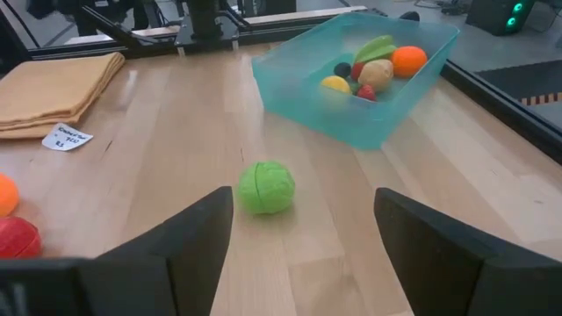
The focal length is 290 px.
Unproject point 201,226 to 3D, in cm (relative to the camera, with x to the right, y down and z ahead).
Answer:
(-2.0, 1.8, 7.2)

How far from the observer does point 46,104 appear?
0.39 m

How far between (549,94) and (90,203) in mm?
2423

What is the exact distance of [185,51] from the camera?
55.5cm

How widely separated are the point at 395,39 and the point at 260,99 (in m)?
0.25

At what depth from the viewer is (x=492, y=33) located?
8.469 ft

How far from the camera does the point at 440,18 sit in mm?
2946

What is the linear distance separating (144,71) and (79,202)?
0.31m

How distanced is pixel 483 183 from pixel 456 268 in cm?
27.3

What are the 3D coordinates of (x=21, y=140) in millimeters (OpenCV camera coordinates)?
(-337, -20, 369)

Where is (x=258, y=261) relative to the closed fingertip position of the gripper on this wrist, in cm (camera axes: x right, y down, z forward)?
(-2.8, 6.7, 12.1)

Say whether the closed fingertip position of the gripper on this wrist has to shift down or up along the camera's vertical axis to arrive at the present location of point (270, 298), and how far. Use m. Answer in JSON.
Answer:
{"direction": "down", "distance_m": 0.086}

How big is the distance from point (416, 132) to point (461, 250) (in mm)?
311

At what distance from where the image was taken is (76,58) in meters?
0.55

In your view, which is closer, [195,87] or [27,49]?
[195,87]

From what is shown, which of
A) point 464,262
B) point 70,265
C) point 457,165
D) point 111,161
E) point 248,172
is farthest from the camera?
point 111,161

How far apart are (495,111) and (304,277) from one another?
0.32m

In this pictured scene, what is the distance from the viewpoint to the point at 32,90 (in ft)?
1.43

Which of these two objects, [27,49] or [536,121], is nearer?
[536,121]

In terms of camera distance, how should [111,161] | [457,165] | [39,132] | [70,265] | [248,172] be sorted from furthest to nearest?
[39,132], [111,161], [457,165], [248,172], [70,265]

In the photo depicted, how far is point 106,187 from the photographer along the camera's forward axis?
0.30 meters

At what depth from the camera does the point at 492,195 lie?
271mm

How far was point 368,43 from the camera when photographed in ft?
1.48

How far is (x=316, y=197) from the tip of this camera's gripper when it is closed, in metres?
0.17

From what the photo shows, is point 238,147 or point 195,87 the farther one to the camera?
point 195,87

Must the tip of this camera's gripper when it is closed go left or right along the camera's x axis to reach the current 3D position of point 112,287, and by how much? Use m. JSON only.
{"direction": "left", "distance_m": 0.034}

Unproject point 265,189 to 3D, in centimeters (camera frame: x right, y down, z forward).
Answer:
(-1.2, 2.9, 24.5)
